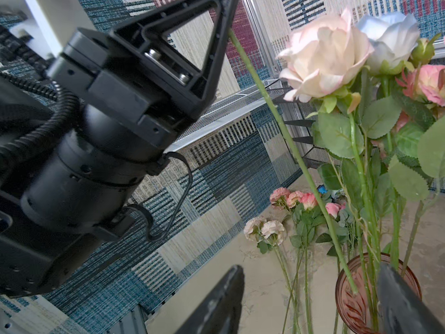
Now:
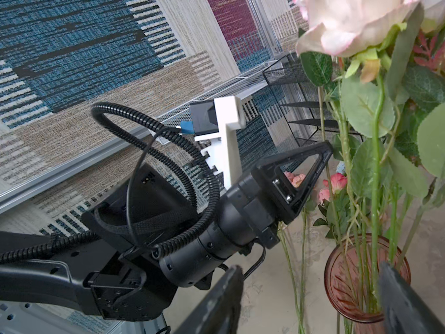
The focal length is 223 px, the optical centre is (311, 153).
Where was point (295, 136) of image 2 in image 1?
[291, 152]
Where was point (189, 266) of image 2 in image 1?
moved
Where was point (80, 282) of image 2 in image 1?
moved
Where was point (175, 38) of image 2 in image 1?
hidden
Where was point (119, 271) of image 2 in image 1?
moved
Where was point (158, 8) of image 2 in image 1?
hidden
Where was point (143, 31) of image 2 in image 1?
hidden
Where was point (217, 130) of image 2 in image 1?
moved
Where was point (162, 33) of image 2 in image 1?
hidden
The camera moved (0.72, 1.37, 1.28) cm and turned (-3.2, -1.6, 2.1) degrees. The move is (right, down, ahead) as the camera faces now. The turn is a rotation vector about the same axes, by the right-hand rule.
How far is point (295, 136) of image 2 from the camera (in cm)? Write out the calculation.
Same point in image 1: (291, 152)
Lens distortion: small
With the camera's turn undone = (291, 152) rotated by (3.2, 1.6, -2.1) degrees = (297, 140)
Shift in y = 140 − 136 = 4 px, too small to triangulate
Estimated depth ≈ 98.0 cm
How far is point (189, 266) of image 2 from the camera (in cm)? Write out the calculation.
Same point in image 1: it moved, so can't triangulate
Estimated depth ≈ 23.7 cm
